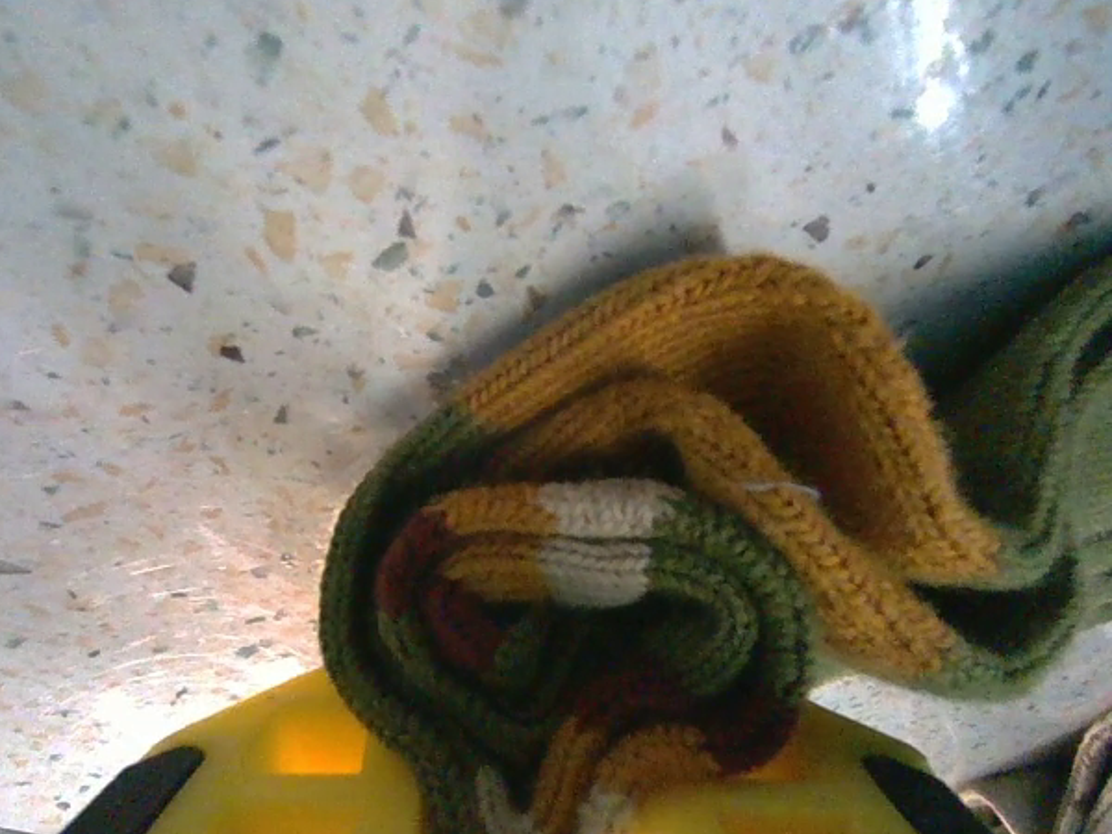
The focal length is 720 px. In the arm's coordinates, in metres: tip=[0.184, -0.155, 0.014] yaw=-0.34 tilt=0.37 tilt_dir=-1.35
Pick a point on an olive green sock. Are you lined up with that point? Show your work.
Olive green sock: at (668, 577)
Going straight down, the gripper lands at: (512, 596)
Offset right in the image: about 0.010 m
Offset up in the image: about 0.038 m
Image right, in the arm's axes = (cos(yaw), sin(yaw)) = (cos(-0.34), sin(-0.34)) = (0.943, -0.333)
Image up, in the arm's axes = (-sin(yaw), cos(yaw)) = (0.333, 0.943)
Move = offset right * image right + offset up * image up = 0.010 * (0.943, -0.333) + 0.038 * (0.333, 0.943) = (0.022, 0.033) m
Target = tip + move = (0.184, -0.155) + (0.022, 0.033) = (0.206, -0.122) m
Length of the move = sqrt(0.022^2 + 0.033^2) = 0.040 m
Lined up (within 0.02 m)? 0.040 >= 0.02, so no
